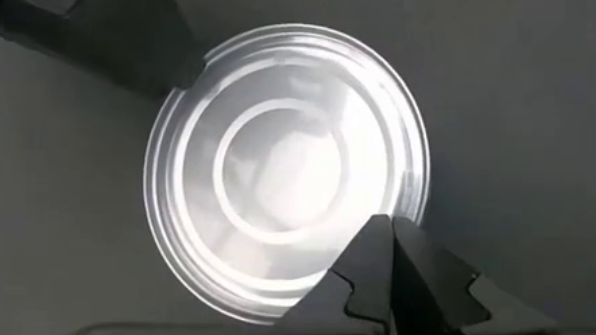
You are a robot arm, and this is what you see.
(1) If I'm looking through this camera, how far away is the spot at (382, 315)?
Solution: approx. 0.060 m
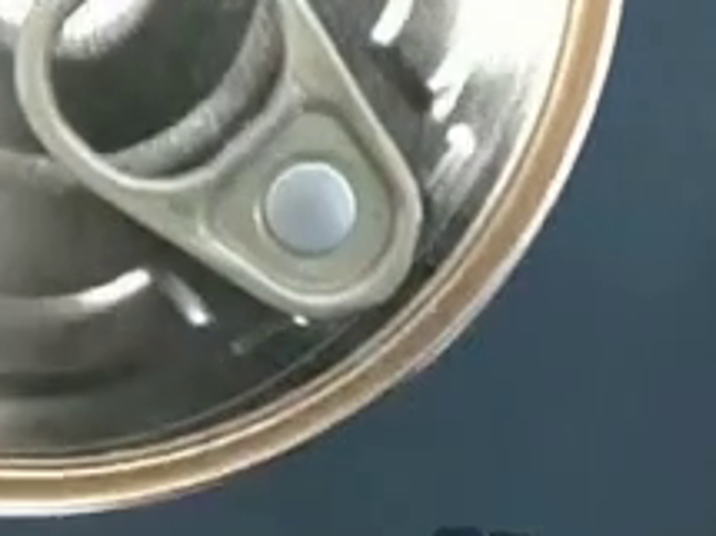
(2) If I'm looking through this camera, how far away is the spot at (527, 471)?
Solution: approx. 0.168 m
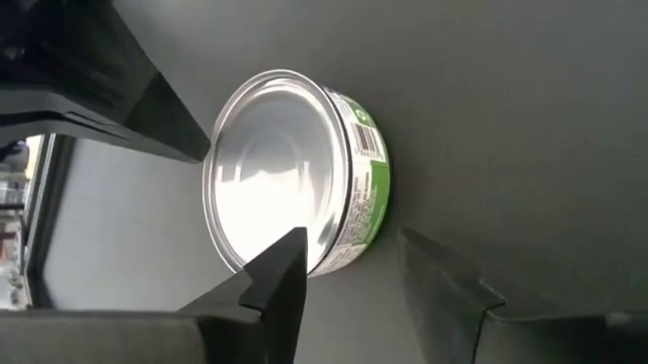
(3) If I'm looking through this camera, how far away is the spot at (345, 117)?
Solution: approx. 0.115 m
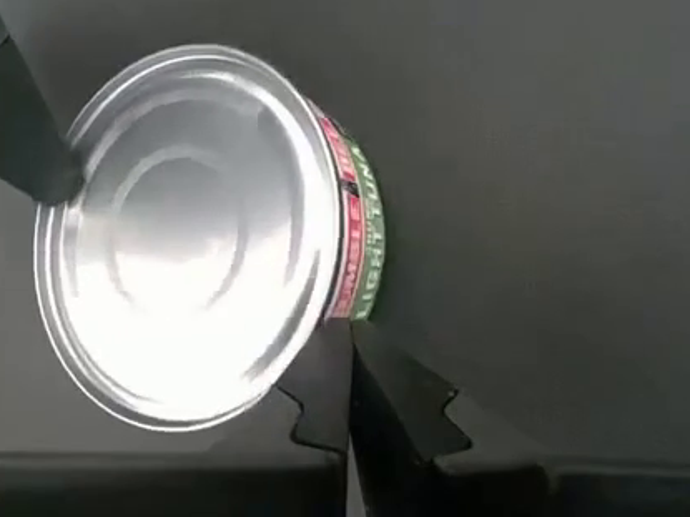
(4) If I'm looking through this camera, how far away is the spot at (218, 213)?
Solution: approx. 0.114 m
